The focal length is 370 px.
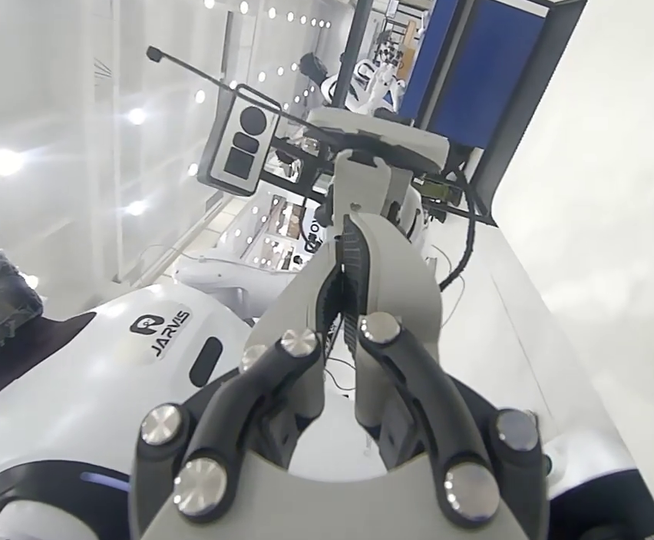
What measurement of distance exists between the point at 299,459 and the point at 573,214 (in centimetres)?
46.3

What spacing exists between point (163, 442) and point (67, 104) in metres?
4.717

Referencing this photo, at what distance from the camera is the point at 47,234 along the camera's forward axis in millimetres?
3906

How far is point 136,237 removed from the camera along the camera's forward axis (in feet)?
17.365

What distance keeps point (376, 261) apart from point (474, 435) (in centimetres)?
4.6

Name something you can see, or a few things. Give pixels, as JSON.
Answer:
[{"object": "zip tie", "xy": [197, 74]}]

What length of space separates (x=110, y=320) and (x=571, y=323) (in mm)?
544

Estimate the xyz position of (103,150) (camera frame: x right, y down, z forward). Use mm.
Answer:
(-2671, -1415, 4176)

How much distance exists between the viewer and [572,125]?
21.24 inches

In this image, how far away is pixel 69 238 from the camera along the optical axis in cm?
419.5

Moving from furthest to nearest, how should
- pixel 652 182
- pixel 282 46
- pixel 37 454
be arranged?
1. pixel 282 46
2. pixel 652 182
3. pixel 37 454

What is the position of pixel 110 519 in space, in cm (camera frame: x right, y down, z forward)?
(-20.2, 23.4, 34.0)

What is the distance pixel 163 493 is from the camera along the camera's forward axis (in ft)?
0.211

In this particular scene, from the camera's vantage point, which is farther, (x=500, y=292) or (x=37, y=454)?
(x=500, y=292)

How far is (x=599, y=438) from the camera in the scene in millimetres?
766

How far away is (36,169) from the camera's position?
3.501 meters

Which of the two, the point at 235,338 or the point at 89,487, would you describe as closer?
the point at 89,487

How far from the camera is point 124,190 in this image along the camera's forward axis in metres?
4.757
